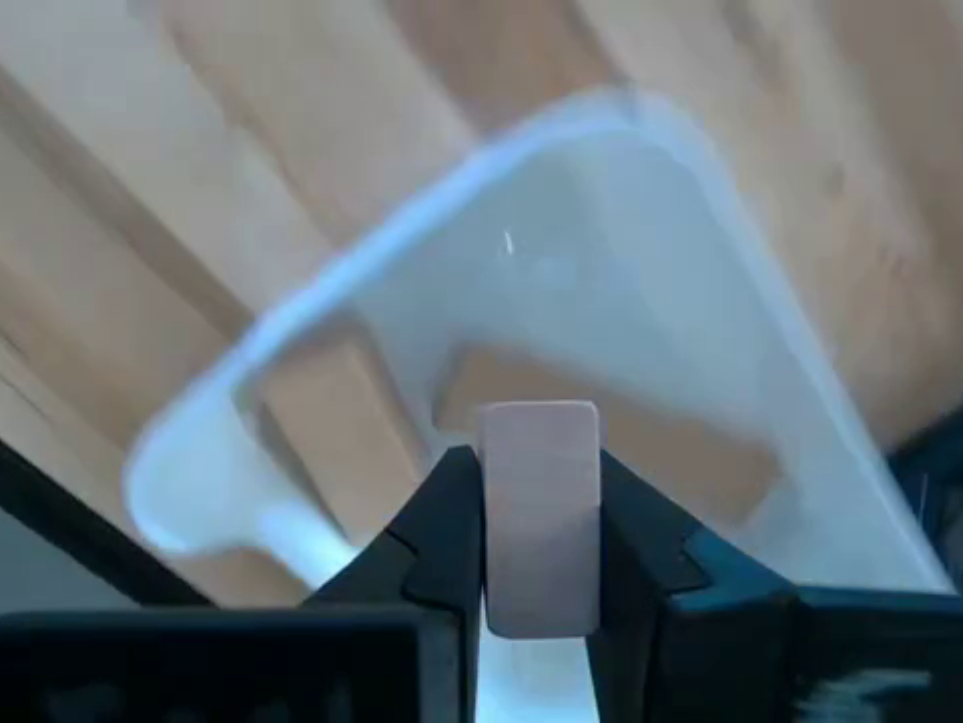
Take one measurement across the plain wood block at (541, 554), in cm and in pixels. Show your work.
Actual size ~ 2.9 cm
Opposite edges: (538, 403), (544, 638)
Apparent size = sqrt((544 - 538)**2 + (638 - 403)**2) = 235 px
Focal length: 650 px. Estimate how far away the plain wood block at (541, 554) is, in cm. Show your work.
Depth = focal length * actual size / apparent size = 650 * 2.9 / 235 = 8.0 cm
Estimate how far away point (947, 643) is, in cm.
3.5
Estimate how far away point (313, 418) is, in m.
0.226
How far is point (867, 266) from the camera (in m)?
0.222
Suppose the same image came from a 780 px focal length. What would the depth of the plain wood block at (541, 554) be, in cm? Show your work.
Depth = focal length * actual size / apparent size = 780 * 2.9 / 235 = 9.6 cm
